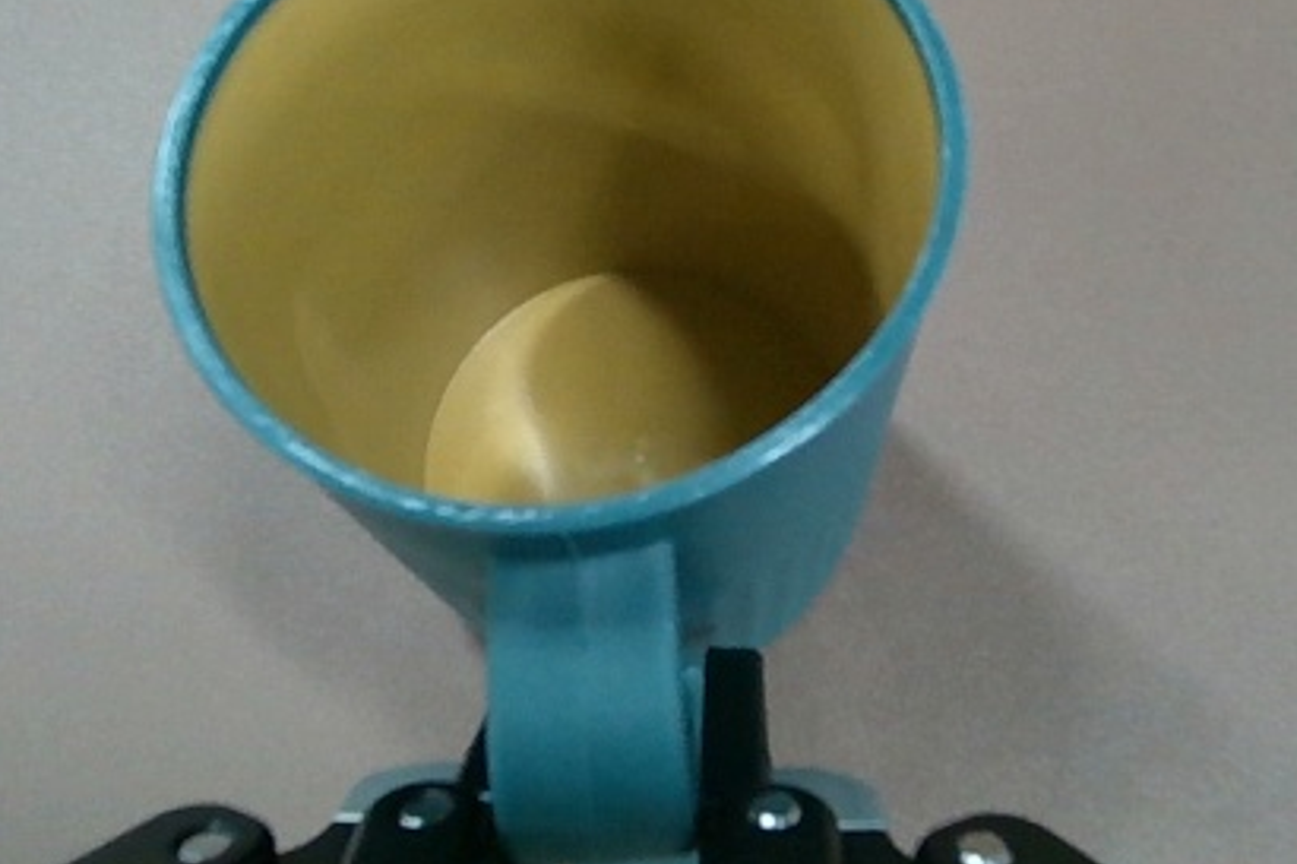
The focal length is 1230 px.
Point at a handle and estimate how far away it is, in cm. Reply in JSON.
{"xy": [589, 716], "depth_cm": 11.1}
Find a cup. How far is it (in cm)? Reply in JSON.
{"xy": [555, 197], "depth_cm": 19.4}
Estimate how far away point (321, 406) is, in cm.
15.8
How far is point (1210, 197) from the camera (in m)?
0.226
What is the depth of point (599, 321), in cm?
21.7
